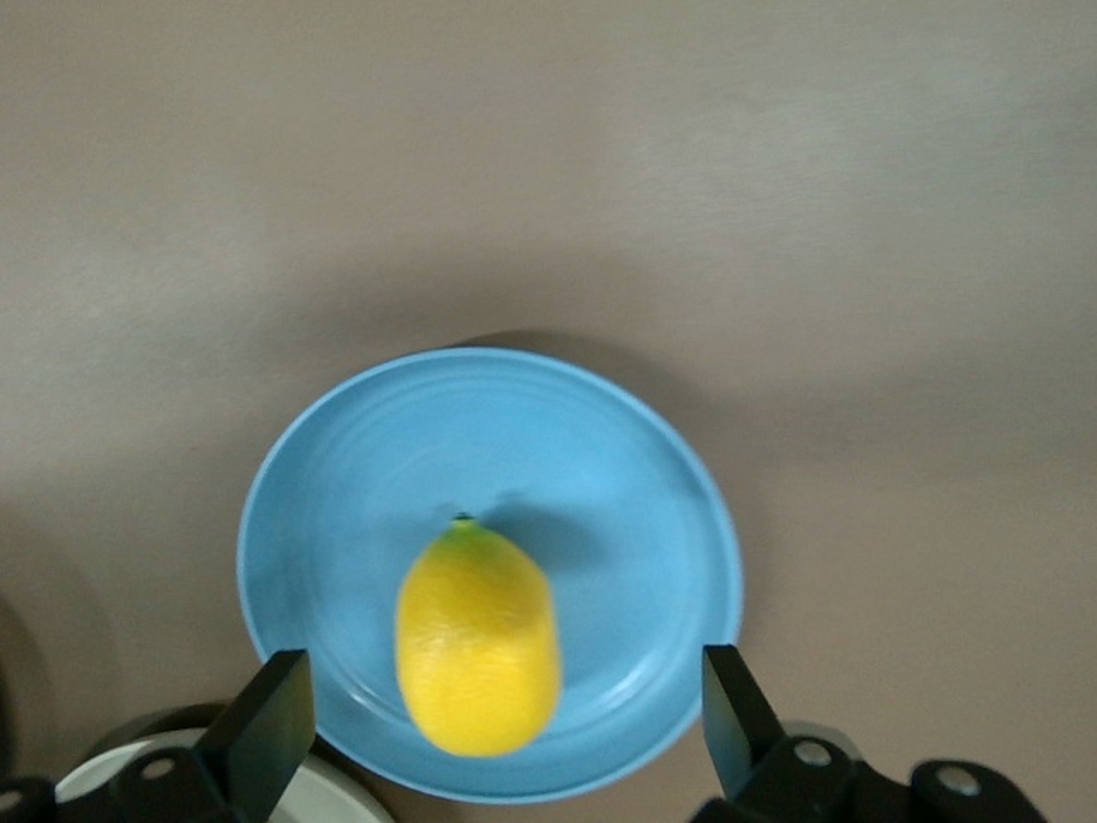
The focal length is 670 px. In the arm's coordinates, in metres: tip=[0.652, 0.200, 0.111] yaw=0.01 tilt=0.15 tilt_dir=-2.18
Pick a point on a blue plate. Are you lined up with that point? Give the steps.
Blue plate: pixel (523, 441)
Spot straight below the gripper: (547, 497)
Error right in the picture ≈ -0.009 m
Error up in the picture ≈ 0.024 m
Picture right, in the arm's axes = (cos(yaw), sin(yaw)) = (cos(0.01), sin(0.01)) = (1.000, 0.010)
Picture up, in the arm's axes = (-sin(yaw), cos(yaw)) = (-0.010, 1.000)
Move = error right × picture right + error up × picture up = -0.009 × (1.000, 0.010) + 0.024 × (-0.010, 1.000) = (-0.009, 0.024) m
Goal = tip + move = (0.652, 0.200) + (-0.009, 0.024) = (0.643, 0.224) m
Length of the move = √((-0.009)² + 0.024²) = 0.026 m
Lined up (within 0.02 m)? 0.026 ≥ 0.02, so no
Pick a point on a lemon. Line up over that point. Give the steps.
Lemon: pixel (477, 647)
Spot straight below the gripper: (547, 497)
Error right in the picture ≈ -0.018 m
Error up in the picture ≈ -0.031 m
Picture right, in the arm's axes = (cos(yaw), sin(yaw)) = (cos(0.01), sin(0.01)) = (1.000, 0.010)
Picture up, in the arm's axes = (-sin(yaw), cos(yaw)) = (-0.010, 1.000)
Move = error right × picture right + error up × picture up = -0.018 × (1.000, 0.010) + (-0.031) × (-0.010, 1.000) = (-0.018, -0.031) m
Goal = tip + move = (0.652, 0.200) + (-0.018, -0.031) = (0.634, 0.169) m
Length of the move = √((-0.018)² + (-0.031)²) = 0.036 m
Lined up to begin with (within 0.02 m)? 0.036 ≥ 0.02, so no
